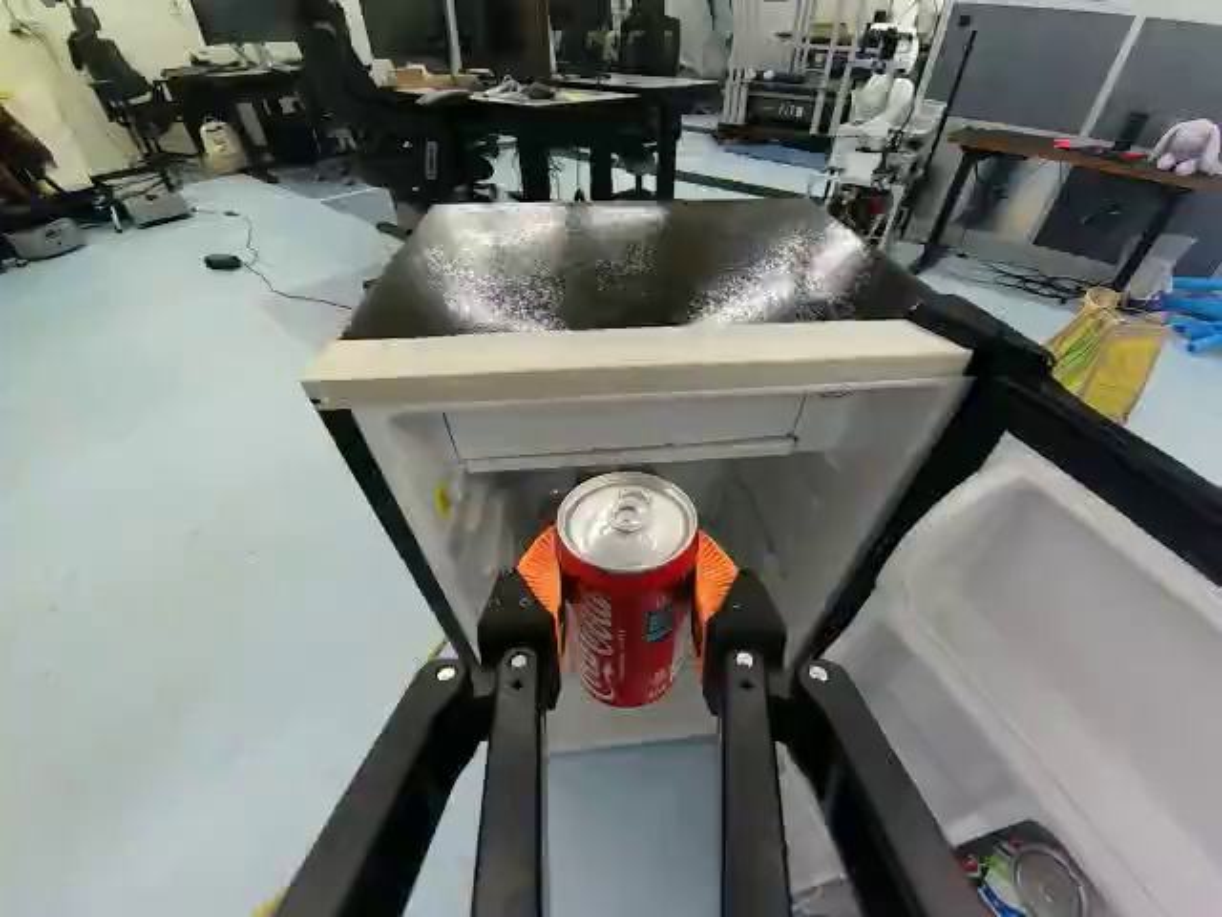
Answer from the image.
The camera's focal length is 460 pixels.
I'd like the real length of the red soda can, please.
9.2 cm
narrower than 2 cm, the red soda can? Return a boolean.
false
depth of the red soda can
14.6 cm
